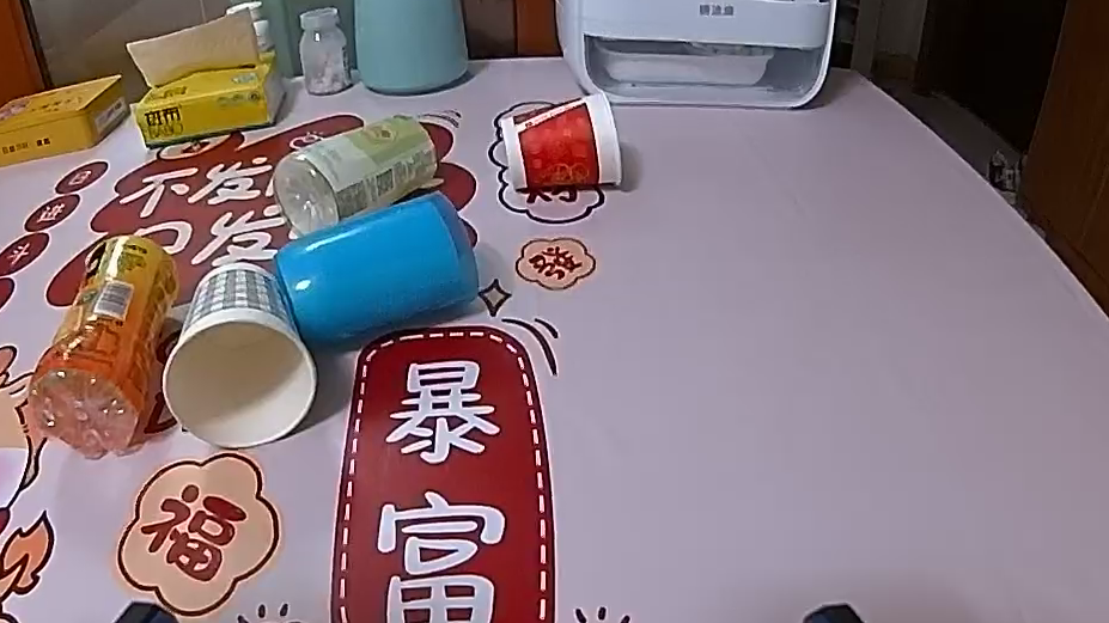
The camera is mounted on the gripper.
Query: quick one: in the image, would the red paper cup at column 560, row 146 go down or up to get to the blue plastic cup at column 383, row 270?
Result: down
Query: From the camera's view, does the grey-checked paper cup at column 242, row 356 sit to the right or to the left of the red paper cup at column 560, row 146?
Result: left
Query: To put the orange juice bottle where the red paper cup at column 560, row 146 is, should it go right or left in the photo?
Result: right
Query: Which is it in the photo: is the orange juice bottle to the left or to the right of the blue plastic cup at column 383, row 270?
Result: left
Query: To land on the orange juice bottle, should the red paper cup at column 560, row 146 move up or down on screen?
Result: down
Query: The grey-checked paper cup at column 242, row 356 is the target. Does the red paper cup at column 560, row 146 need to go farther from the camera or closer to it to reach it? Answer with one word.
Result: closer
Query: Do you think the red paper cup at column 560, row 146 is too wide for the gripper fingers if they open to 40 mm?
Result: yes
